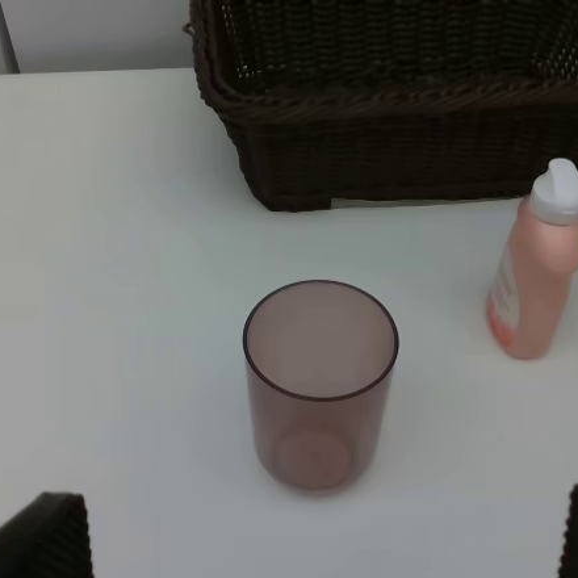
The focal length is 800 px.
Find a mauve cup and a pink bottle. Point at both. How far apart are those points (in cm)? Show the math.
Mauve cup: pixel (319, 381), depth ~ 41.3 cm
Pink bottle: pixel (536, 263), depth ~ 42.2 cm
Gap across the image ~ 13.0 cm
Depth gap = 42.2 - 41.3 = 0.9 cm
Distance = sqrt(gap across the image**2 + depth gap**2) = sqrt(13.0**2 + 0.9**2) = 13.0 cm
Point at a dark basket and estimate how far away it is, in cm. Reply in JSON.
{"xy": [428, 132], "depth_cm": 49.5}
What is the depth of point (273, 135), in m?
0.482
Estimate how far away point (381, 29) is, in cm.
62.8
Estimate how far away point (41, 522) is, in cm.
10.2
